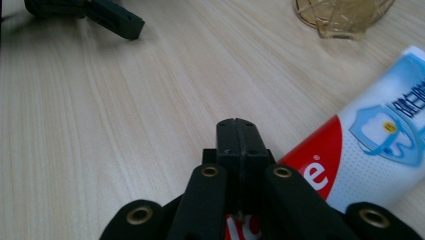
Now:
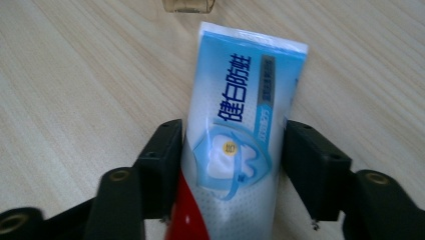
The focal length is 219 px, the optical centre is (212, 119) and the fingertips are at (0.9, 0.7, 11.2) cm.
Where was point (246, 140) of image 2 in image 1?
[408, 131]
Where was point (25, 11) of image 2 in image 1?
[204, 36]
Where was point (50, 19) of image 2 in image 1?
[221, 41]
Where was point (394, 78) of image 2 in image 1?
out of view
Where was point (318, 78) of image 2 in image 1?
out of view
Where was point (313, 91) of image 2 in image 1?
out of view
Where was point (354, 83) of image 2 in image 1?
out of view
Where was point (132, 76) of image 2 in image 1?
[283, 84]
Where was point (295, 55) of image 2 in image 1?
out of view
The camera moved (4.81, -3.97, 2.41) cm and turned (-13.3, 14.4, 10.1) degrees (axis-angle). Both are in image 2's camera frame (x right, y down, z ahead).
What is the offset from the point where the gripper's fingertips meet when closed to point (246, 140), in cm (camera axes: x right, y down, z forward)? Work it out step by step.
Match in image 1: (408, 131)
Lens distortion: small
Without the rotation = (408, 131) rotated by (13.3, -14.4, -10.1) degrees = (325, 56)
Shift in y = 56 - 140 = -84 px
Pixels from centre = 56 - 119 = -63 px
Depth = (focal length * move down - pixels from centre * move ahead) / shift = (219 * (-3.97) - (-63) * 2.41) / (-84) = (-869.43 - (-151.83)) / (-84) = -717.6 / (-84) = 8.5 cm
Right of the camera = (x - centre x) * depth / focal length = (246 - 212) * 8.5 / 219 = 1.3 cm
Down from the camera = (y - centre y) * depth / focal length = (140 - 119) * 8.5 / 219 = 0.8 cm
From the fingertips = (right, down, depth) - fingertips = (1.3, 0.8, 8.5) - (0.9, 0.7, 11.2) = (0.4, 0.1, -2.7) cm
If I closed now, would that point be between the fingertips? maybe
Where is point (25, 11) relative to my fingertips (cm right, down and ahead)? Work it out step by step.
Match in image 1: (204, 36)
Lens distortion: small
Without the rotation = (204, 36) rotated by (13.3, -14.4, -10.1) degrees = (120, -27)
Shift in x = 120 - 25 = 95 px
Pixels from centre = 120 - 212 = -92 px
Depth = (focal length * move right - pixels from centre * move ahead) / shift = (219 * 4.81 - (-92) * 2.41) / 95 = (1053.39 - (-221.72)) / 95 = 1275.11 / 95 = 13.4 cm
Right of the camera = (x - centre x) * depth / focal length = (25 - 212) * 13.4 / 219 = -11.4 cm
Down from the camera = (y - centre y) * depth / focal length = (11 - 119) * 13.4 / 219 = -6.6 cm
From the fingertips = (right, down, depth) - fingertips = (-11.4, -6.6, 13.4) - (0.9, 0.7, 11.2) = (-12.3, -7.3, 2.2) cm
If I closed now, would that point be between the fingertips? no
